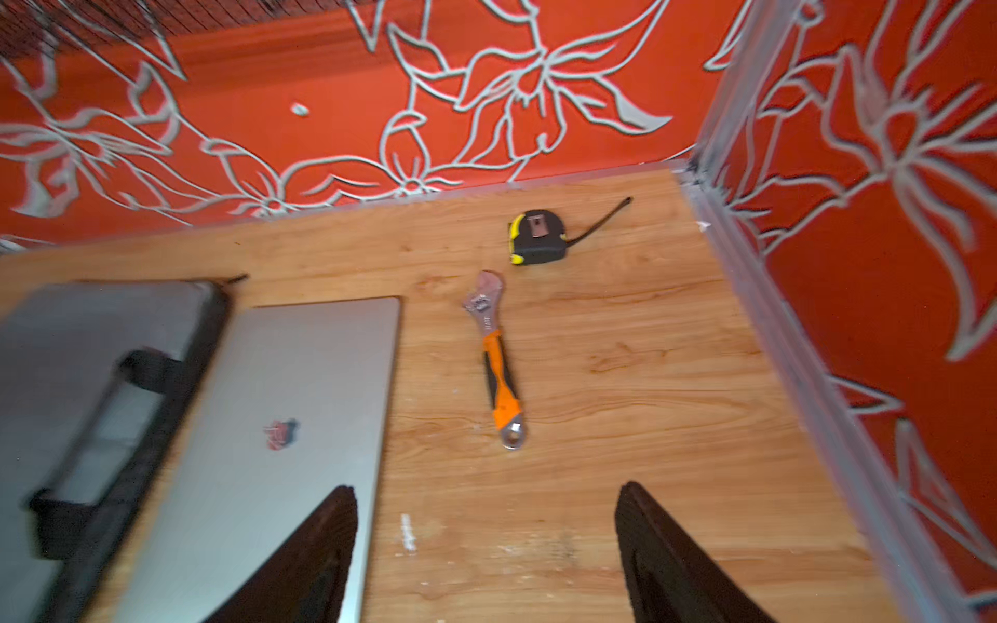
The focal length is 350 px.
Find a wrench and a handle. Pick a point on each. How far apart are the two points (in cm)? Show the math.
Wrench: pixel (483, 301), depth ≈ 43.5 cm
Handle: pixel (507, 414), depth ≈ 36.0 cm
Difference across the image ≈ 11.2 cm
Depth difference = 43.5 - 36.0 = 7.5 cm
Distance = √(difference across the image² + depth difference²) = √(11.2² + 7.5²) = 13.5 cm
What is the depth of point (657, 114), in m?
0.494
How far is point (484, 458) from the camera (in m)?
0.345
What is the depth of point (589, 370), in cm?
38.0
